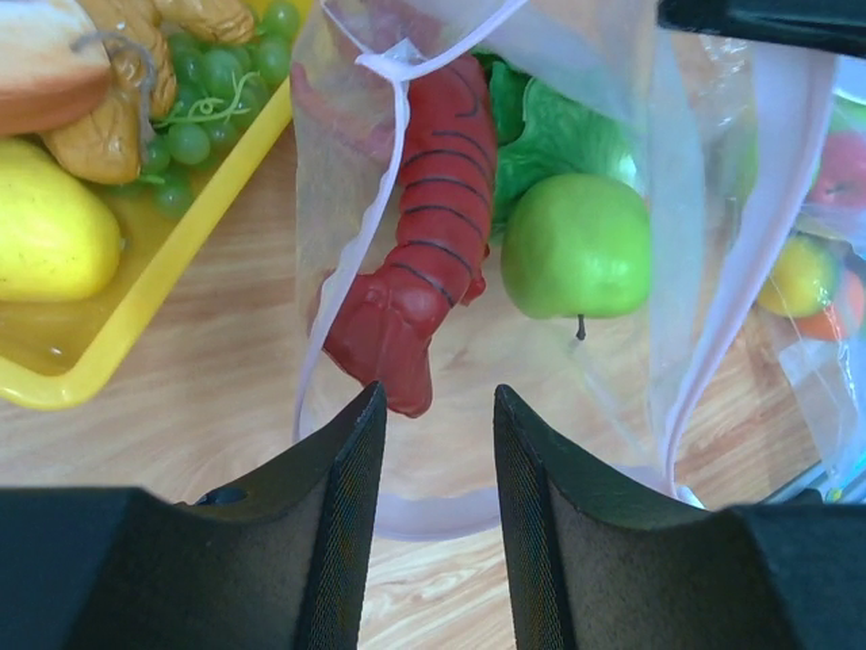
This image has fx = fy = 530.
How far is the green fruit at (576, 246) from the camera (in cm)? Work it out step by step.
Physical size ≈ 6.8 cm
Edges: (576, 174), (576, 317)
Size in the image = 317 - 174 = 143 px
Distance = focal length · physical size / size in the image = 530 · 6.8 / 143 = 25.2 cm
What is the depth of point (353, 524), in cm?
9.6
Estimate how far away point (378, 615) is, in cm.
29.3
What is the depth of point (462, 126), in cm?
19.3
